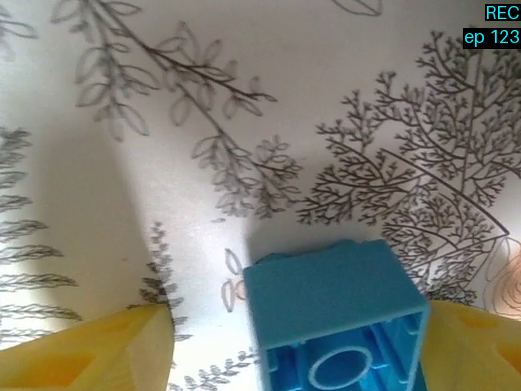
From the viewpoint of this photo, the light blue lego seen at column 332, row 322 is 0.073 metres away.
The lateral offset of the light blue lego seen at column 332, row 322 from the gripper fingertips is 0.006 metres right.
